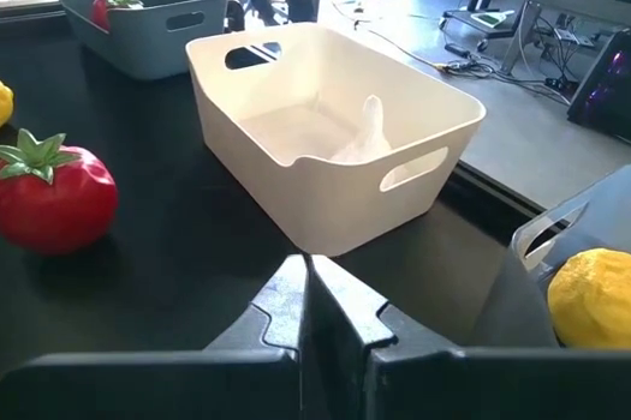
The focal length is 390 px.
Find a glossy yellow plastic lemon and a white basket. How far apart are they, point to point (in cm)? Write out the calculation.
Glossy yellow plastic lemon: at (601, 287), depth ≈ 18.9 cm
White basket: at (278, 107), depth ≈ 38.9 cm
Difference across the image ≈ 20.9 cm
Depth difference = 38.9 - 18.9 = 20.0 cm
Distance = sqrt(difference across the image^2 + depth difference^2) = sqrt(20.9^2 + 20.0^2) = 28.9 cm
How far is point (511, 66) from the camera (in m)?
2.656
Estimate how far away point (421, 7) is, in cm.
360.5
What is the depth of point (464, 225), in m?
0.291
